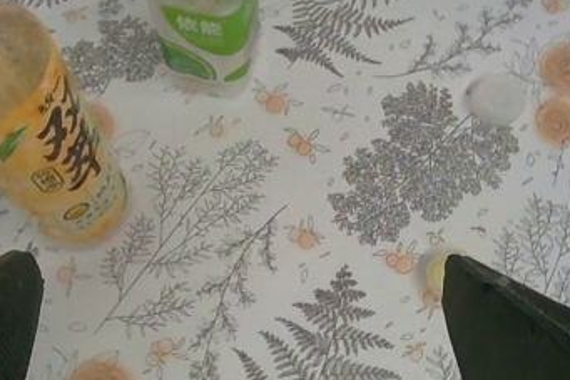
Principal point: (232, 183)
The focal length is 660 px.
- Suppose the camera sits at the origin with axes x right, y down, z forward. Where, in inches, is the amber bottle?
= (-3.3, -1.1, 9.9)
